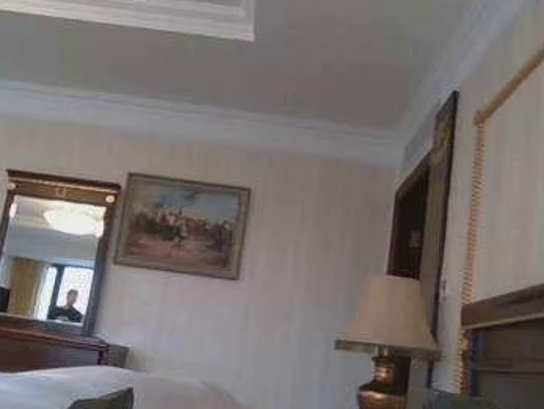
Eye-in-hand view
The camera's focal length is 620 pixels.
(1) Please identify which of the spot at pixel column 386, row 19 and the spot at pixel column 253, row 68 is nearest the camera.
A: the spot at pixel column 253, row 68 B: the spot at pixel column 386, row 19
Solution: B
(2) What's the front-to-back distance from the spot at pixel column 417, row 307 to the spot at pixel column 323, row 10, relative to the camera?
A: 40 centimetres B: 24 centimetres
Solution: A
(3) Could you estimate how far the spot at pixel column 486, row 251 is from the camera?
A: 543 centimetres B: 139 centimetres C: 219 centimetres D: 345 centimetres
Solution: C
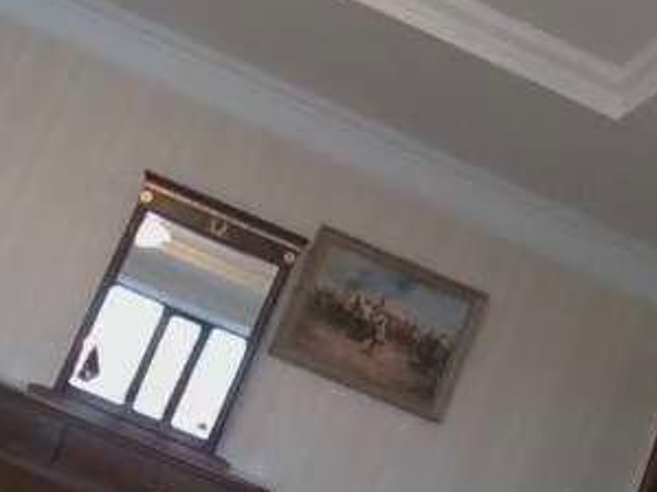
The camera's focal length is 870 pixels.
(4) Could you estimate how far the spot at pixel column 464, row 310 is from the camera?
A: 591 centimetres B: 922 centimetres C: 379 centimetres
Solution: C
